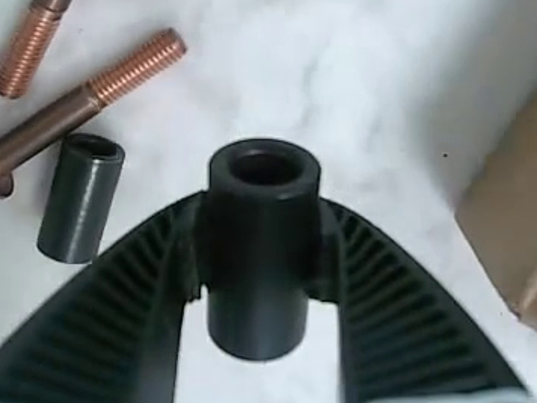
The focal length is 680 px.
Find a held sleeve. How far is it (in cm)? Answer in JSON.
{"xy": [261, 263], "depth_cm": 11.9}
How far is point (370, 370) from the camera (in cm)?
8.7
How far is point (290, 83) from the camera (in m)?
0.192
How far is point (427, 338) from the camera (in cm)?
9.2
